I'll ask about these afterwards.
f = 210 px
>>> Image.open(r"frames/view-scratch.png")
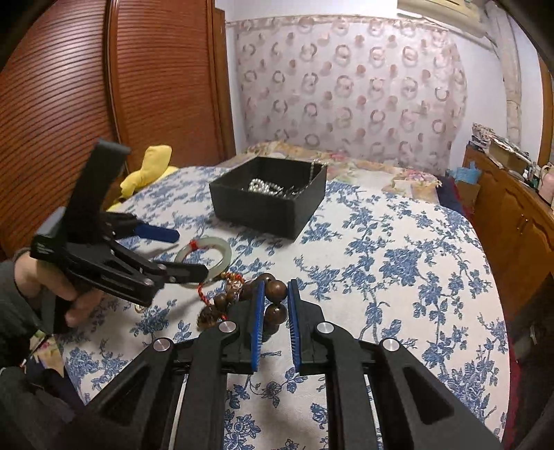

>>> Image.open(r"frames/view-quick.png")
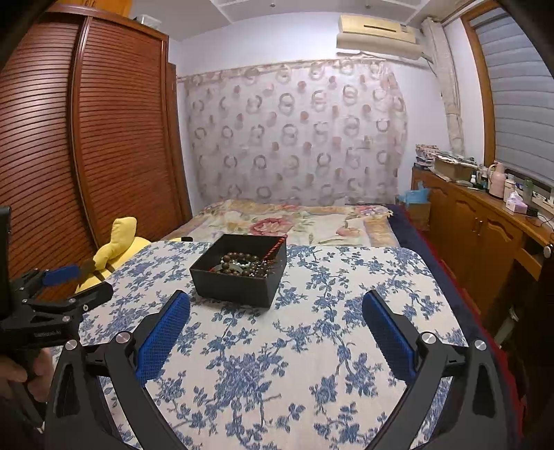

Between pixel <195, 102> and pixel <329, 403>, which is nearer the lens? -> pixel <329, 403>
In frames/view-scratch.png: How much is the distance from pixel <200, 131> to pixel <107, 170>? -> 48.2 in
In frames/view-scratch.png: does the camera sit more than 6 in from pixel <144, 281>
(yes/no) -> no
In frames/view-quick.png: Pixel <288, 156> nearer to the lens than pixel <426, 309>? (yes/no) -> no
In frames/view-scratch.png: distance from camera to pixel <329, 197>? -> 13.5 in
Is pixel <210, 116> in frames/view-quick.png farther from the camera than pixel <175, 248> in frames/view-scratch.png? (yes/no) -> yes
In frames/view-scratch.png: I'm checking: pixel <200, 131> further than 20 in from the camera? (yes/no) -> yes
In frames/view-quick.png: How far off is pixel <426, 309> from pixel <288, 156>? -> 79.0 in
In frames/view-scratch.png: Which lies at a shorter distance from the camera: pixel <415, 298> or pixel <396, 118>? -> pixel <415, 298>
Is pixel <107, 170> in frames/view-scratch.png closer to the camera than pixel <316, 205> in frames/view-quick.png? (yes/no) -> yes
